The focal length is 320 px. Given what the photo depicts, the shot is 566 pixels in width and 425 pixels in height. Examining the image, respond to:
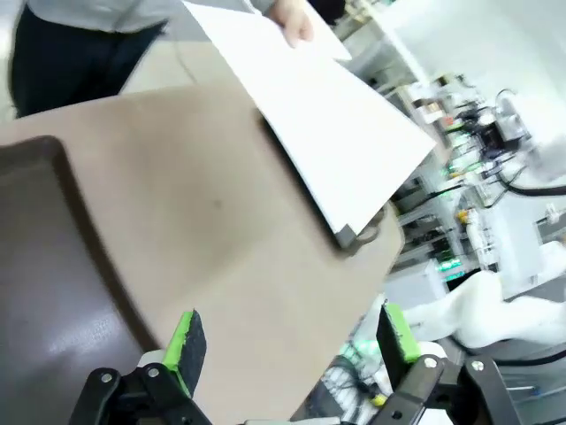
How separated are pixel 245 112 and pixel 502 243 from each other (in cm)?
209.2

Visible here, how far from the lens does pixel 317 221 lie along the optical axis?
68.6 cm

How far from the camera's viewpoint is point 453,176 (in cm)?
215.7

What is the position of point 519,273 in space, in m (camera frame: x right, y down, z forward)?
(1.647, 0.387, 1.769)

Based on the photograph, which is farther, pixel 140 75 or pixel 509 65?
pixel 509 65

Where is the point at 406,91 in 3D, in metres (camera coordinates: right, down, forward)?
(0.825, -0.840, 1.916)

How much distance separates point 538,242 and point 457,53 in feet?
9.805

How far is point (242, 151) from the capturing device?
2.000 ft

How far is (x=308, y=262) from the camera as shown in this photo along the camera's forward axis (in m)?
0.620

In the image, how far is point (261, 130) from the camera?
0.673 metres

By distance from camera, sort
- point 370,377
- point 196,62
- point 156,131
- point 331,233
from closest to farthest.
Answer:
1. point 156,131
2. point 331,233
3. point 370,377
4. point 196,62

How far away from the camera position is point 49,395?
9.62 inches

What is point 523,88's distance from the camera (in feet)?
10.609

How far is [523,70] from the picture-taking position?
3.115m

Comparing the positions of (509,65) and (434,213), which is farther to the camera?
(509,65)

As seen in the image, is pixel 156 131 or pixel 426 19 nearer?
pixel 156 131

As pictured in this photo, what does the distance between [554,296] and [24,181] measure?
3.742 meters

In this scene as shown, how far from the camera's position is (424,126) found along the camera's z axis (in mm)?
1890

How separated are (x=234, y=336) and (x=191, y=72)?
6.396 ft

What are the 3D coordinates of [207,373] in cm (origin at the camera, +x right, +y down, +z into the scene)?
(-10.5, 21.5, 39.8)

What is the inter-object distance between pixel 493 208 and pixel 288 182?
6.520 ft

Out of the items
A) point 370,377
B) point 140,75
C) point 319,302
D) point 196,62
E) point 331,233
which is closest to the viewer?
point 319,302

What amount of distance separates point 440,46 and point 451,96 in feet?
2.689
